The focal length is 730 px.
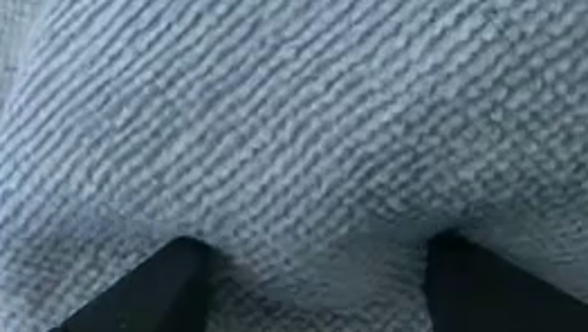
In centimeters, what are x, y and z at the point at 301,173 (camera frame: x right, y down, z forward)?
(0.1, 0.1, 9.8)

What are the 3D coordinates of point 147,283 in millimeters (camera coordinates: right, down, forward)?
(-17, 14, 85)

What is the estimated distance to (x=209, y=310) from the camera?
0.364ft

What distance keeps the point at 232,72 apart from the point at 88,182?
0.085 ft

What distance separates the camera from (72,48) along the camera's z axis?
3.91 inches

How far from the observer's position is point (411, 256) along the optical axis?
108mm

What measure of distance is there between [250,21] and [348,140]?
20 mm

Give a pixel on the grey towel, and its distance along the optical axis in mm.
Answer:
[441, 72], 93 mm

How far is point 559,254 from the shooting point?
0.10 meters

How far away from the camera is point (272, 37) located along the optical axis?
0.10 m

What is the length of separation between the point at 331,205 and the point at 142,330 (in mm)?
35

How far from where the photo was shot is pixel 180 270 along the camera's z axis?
9.0cm

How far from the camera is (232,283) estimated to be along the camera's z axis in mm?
108

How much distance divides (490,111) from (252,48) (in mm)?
32

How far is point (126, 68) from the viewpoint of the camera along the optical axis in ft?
0.32
